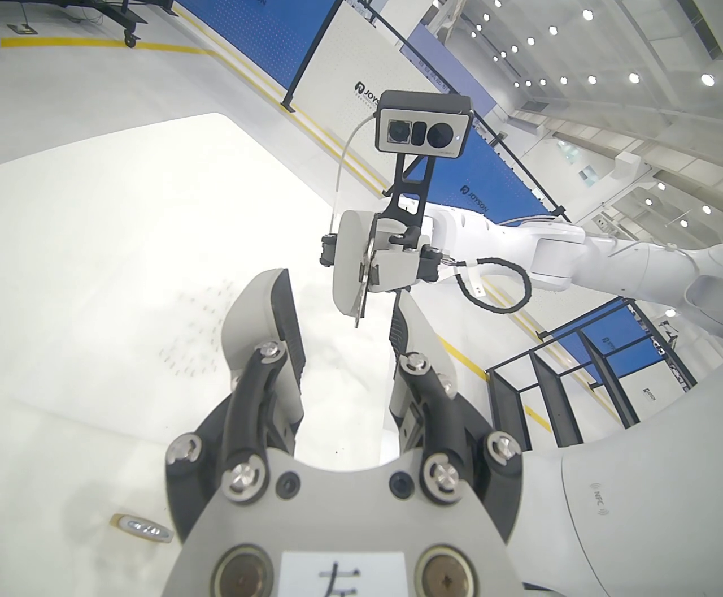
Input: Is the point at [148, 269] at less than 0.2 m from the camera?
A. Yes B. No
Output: B
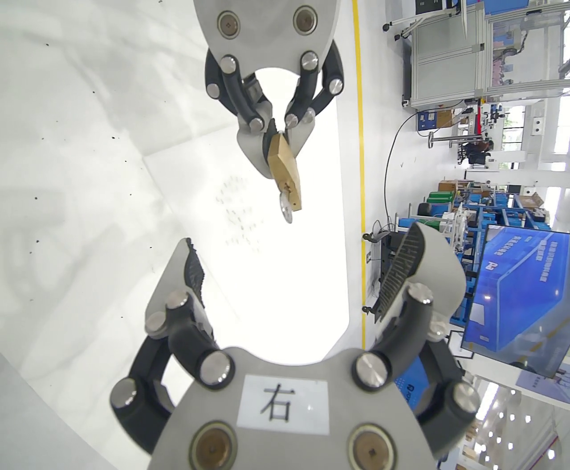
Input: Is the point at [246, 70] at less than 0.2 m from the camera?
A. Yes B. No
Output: A
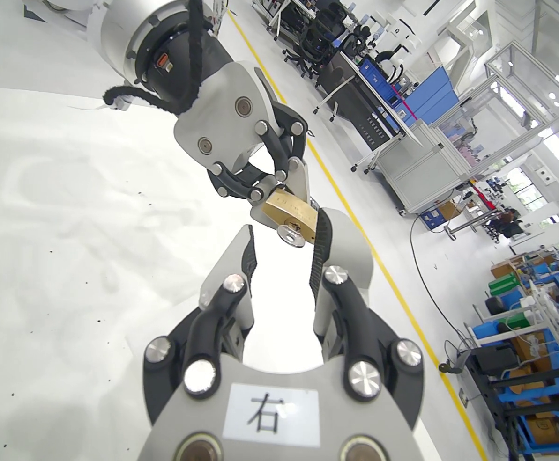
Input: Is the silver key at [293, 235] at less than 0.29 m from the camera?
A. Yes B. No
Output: A
